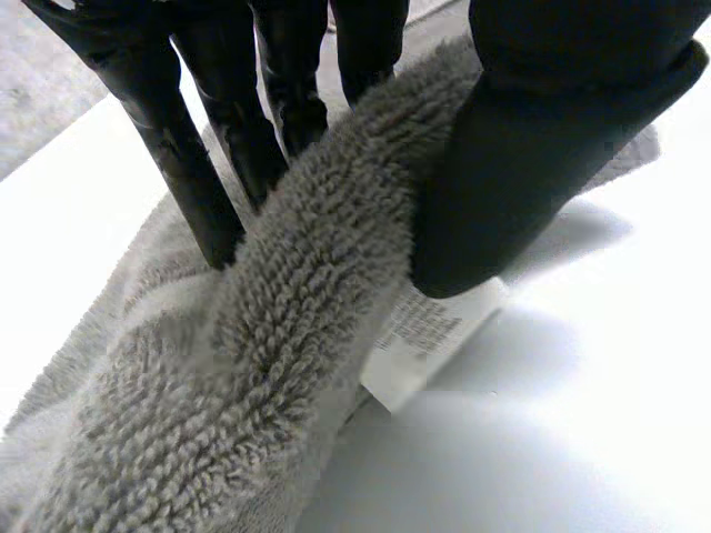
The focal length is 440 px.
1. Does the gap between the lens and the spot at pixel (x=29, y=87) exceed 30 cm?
Yep
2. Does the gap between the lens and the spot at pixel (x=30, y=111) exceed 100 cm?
Nope
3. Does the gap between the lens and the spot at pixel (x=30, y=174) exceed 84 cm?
Nope
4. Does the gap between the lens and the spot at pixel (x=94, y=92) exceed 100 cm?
Nope
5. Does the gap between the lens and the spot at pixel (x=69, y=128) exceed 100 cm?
Nope
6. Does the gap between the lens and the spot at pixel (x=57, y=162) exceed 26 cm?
Yep
